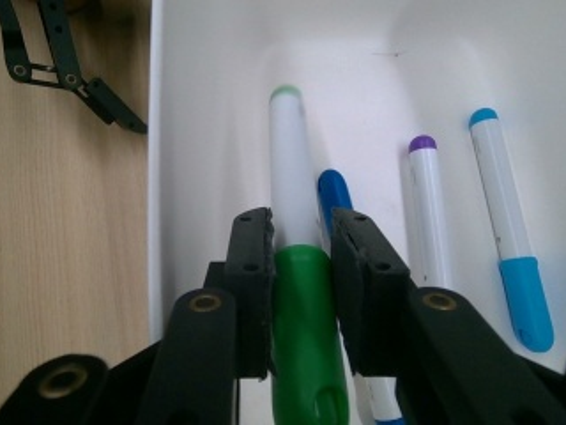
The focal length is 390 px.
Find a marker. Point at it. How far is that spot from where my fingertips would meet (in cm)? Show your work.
Where the fingertips would meet: pixel (298, 234), depth ≈ 11.2 cm
Marker: pixel (520, 270), depth ≈ 19.7 cm
Forward = object depth − fingertip depth = 19.7 − 11.2 = 8.5 cm
Right of the fingertips ≈ 12.1 cm
Down from the fingertips ≈ 2.3 cm
Total distance = √(forward² + right² + down²) = √(8.5² + 12.1² + 2.3²) = 15.0 cm
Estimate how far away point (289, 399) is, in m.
0.08
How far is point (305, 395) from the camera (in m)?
0.08
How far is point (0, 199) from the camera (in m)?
0.23
